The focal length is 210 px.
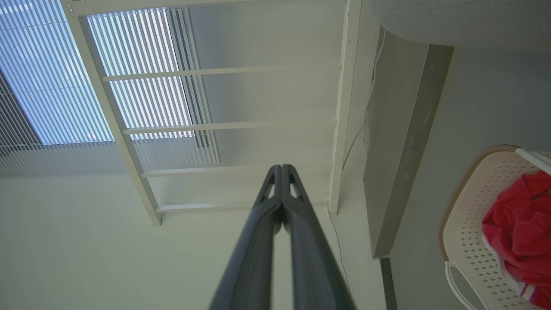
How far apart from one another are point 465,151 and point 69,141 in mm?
1721

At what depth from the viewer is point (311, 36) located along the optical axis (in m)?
0.84

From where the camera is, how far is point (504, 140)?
417 millimetres

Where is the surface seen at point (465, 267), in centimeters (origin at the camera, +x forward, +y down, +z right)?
(40.5, 23.0, 38.1)

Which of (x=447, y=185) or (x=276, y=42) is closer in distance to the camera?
(x=447, y=185)

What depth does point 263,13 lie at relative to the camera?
0.80 metres

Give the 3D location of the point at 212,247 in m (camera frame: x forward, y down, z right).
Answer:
(0.954, 0.430, -0.295)

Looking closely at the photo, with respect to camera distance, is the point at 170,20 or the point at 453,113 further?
the point at 170,20

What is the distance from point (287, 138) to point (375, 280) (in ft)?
2.49

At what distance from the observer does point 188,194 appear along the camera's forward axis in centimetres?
102.4

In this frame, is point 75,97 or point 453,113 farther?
point 75,97

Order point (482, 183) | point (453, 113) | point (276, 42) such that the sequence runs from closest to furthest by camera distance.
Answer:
point (482, 183), point (453, 113), point (276, 42)

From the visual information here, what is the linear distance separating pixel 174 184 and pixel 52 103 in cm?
74.4

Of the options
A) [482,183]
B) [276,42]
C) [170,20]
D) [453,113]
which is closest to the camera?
[482,183]

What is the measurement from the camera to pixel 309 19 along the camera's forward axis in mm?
811

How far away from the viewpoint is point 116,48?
712 millimetres

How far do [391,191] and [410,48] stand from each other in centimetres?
47.9

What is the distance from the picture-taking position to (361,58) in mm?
851

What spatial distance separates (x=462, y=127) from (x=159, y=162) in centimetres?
116.5

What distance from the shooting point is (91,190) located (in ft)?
3.46

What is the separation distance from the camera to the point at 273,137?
3.441 feet

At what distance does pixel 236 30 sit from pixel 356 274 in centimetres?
115.3

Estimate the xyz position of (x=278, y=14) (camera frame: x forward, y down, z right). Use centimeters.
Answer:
(80.1, -54.0, 0.7)
